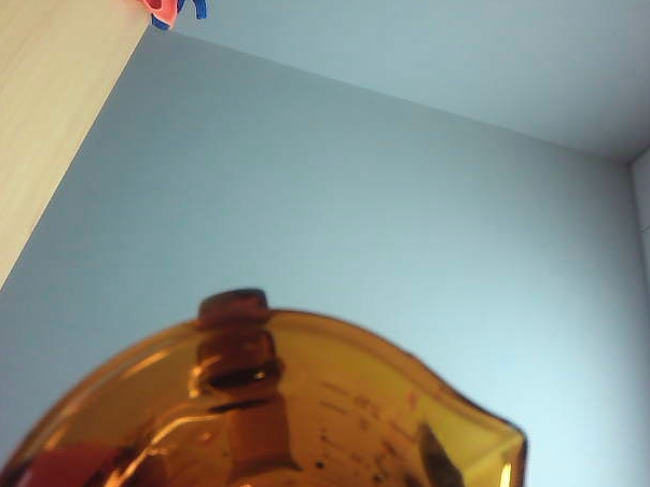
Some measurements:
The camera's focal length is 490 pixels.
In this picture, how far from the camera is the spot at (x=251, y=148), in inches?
80.8 in, roughly.
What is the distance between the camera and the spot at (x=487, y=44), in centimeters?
It's roughly 202.6 cm from the lens.
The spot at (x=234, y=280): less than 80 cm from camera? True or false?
False.
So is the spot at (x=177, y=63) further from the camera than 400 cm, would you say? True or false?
False.
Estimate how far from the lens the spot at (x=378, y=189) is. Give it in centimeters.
I'd estimate 207.9 cm.
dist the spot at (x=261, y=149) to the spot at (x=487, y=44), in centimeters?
About 103.4 cm, straight-line.
